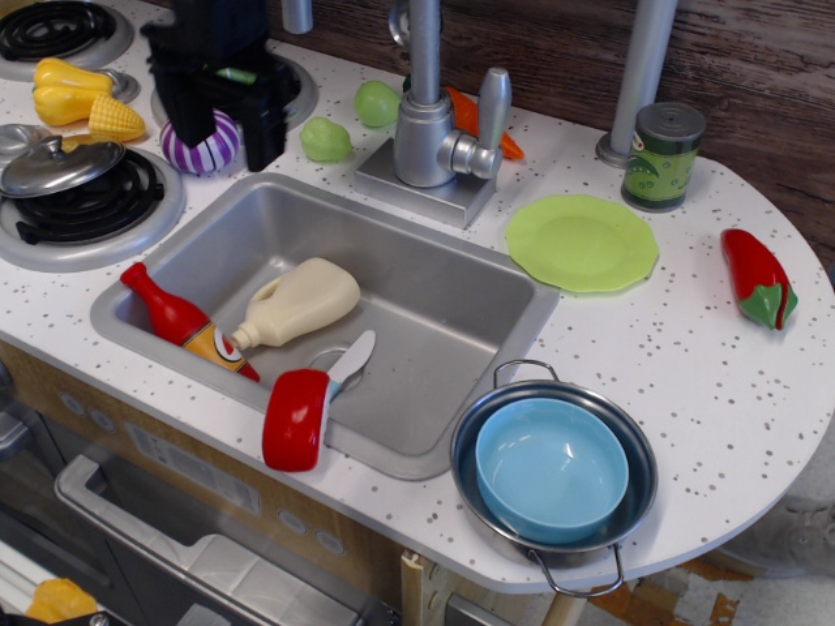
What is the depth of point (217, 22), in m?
0.411
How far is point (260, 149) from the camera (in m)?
0.449
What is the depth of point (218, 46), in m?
0.419
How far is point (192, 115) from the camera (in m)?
0.478
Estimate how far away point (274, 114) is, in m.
0.437
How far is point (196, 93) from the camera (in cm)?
47.4
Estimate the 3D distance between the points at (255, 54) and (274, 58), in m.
0.012
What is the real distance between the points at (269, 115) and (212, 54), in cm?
4.3
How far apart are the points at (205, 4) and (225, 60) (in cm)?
3.2
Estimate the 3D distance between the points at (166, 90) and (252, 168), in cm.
6.5
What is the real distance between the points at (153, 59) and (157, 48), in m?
0.008
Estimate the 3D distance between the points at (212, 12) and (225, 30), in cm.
1.4
